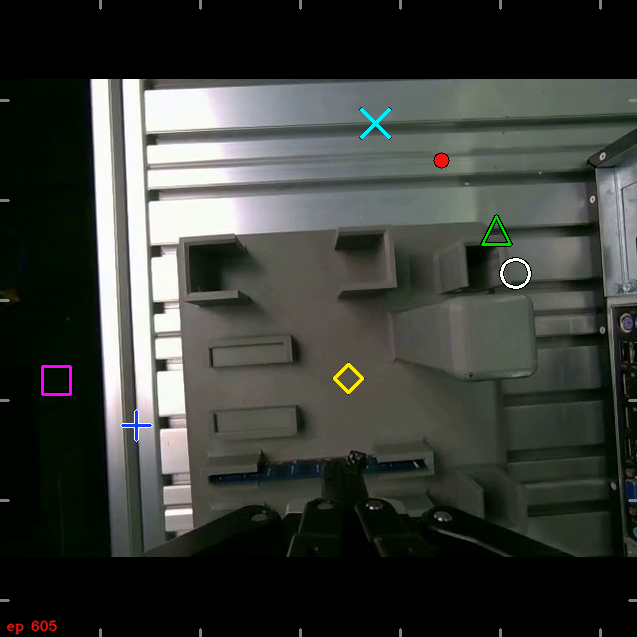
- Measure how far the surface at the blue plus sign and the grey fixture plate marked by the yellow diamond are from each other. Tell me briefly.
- 6.0 inches or so.
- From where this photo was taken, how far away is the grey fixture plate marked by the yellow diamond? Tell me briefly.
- Approximately 10.5 inches.
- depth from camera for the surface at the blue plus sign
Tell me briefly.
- 10.8 inches, roughly.
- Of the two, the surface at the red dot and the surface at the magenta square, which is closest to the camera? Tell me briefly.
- The surface at the red dot, it seems.
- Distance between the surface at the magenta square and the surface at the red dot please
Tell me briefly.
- Straight line: 45.1 inches.
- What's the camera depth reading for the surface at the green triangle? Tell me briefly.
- The camera is 11.1 inches from the surface at the green triangle.
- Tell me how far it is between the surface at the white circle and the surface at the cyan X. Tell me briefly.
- It comes to 5.7 inches.
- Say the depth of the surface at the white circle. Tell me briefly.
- It's roughly 11.0 inches from the lens.
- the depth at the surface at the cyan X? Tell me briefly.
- 11.0 inches, roughly.
